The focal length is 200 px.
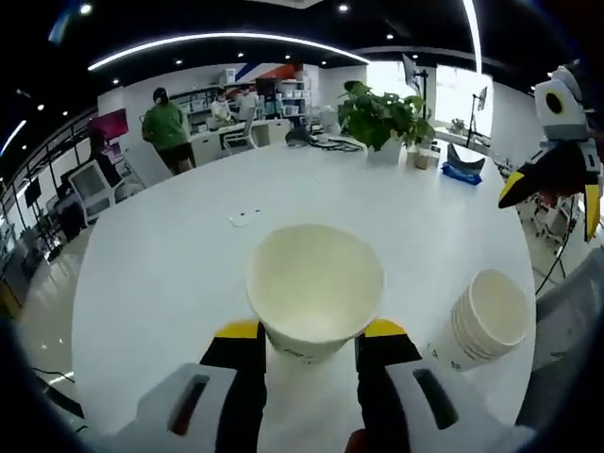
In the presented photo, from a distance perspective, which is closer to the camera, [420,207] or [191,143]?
[420,207]

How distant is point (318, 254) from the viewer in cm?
10.3

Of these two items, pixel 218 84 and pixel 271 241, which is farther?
pixel 218 84

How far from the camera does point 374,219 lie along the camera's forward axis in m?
0.382

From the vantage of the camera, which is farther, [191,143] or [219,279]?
[191,143]

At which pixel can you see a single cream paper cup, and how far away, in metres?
(314,288), 0.090 metres

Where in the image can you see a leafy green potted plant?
(377, 113)

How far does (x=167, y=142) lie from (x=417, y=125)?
7.203 ft

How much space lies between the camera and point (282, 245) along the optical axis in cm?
10.5

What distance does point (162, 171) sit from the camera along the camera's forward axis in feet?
3.401

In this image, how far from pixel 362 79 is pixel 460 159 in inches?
237.37

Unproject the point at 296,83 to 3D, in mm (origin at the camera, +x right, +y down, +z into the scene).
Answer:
(-312, -4347, 4945)

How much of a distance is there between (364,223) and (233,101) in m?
5.151

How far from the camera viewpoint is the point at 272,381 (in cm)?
15.3

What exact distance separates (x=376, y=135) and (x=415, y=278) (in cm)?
57.1

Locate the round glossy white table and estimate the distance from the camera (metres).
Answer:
(170, 274), 0.273 metres

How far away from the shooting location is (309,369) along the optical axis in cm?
16.5

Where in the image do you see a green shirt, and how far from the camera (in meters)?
(166, 127), 1.505 meters

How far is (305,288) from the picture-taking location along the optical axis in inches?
3.51

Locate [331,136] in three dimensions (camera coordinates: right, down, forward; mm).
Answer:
(155, -564, 1158)

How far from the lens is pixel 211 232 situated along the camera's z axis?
366 mm
